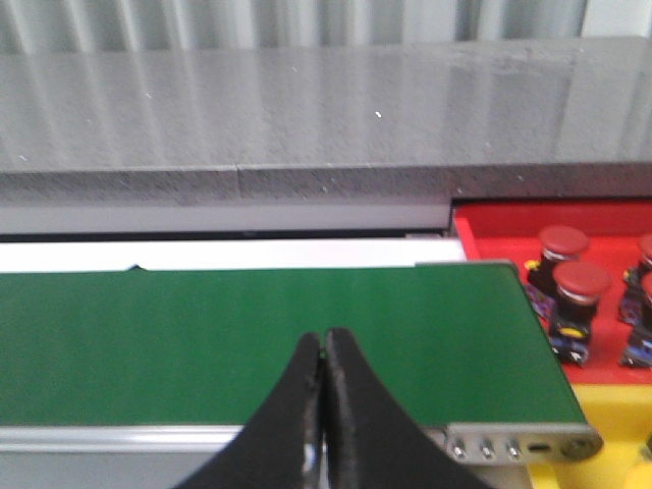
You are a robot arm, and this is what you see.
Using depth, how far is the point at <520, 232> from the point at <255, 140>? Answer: around 31.2 centimeters
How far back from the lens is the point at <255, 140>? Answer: around 57.9 centimeters
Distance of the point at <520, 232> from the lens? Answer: around 54.5 centimeters
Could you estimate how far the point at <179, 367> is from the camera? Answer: around 31.8 centimeters
